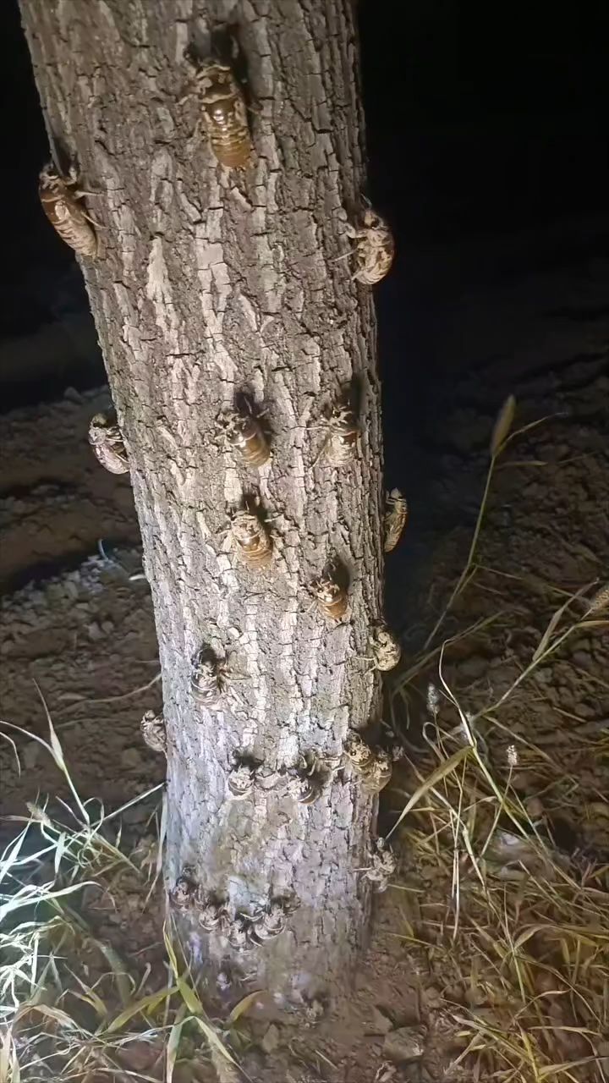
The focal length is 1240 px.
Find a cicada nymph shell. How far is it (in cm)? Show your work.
Pixel: (223, 114)
Edges: (209, 60), (238, 168)
Span in the image = sqrt((238 - 209)^2 + (168 - 60)^2) = 112 px
True span: about 3.1 cm
Depth = focal length * true span / span in the image = 1240 * 3.1 / 112 = 34.3 cm
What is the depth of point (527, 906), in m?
0.605
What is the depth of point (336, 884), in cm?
56.2
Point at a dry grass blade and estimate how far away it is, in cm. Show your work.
Pixel: (431, 783)
Edges: (387, 838), (469, 745)
Span in the image = sqrt((469 - 387)^2 + (838 - 745)^2) = 124 px
True span: about 6.2 cm
Depth = focal length * true span / span in the image = 1240 * 6.2 / 124 = 62.0 cm
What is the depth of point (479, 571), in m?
0.802
